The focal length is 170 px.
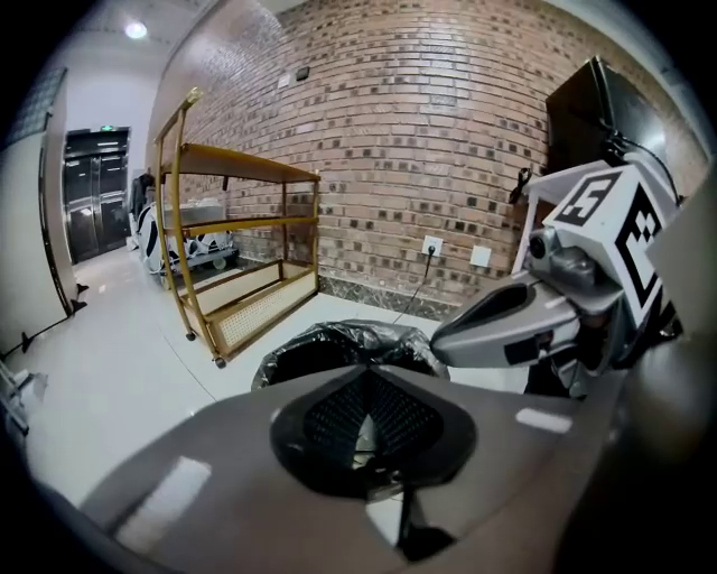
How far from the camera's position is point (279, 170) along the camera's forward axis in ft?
1.882

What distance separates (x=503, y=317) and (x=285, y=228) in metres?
1.097

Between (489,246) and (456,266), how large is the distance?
186mm

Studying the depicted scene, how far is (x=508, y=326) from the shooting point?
8.4 centimetres

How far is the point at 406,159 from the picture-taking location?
0.675 meters

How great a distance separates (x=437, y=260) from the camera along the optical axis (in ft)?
2.608

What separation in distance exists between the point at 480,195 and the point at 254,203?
1.375 meters

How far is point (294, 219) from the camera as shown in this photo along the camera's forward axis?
689mm

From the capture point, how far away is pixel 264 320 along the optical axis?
2.089ft

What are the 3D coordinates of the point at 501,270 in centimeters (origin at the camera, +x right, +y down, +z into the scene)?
(68.5, -6.3, 70.1)

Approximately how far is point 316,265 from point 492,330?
0.965 metres

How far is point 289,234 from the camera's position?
1.020 meters

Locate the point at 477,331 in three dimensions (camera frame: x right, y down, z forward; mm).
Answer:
(78, 32, 99)

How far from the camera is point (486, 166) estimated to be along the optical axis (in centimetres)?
57.0

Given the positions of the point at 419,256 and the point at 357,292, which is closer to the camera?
the point at 419,256

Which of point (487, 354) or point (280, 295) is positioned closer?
point (487, 354)

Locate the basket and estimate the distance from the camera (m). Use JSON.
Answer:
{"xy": [335, 345], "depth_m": 0.284}
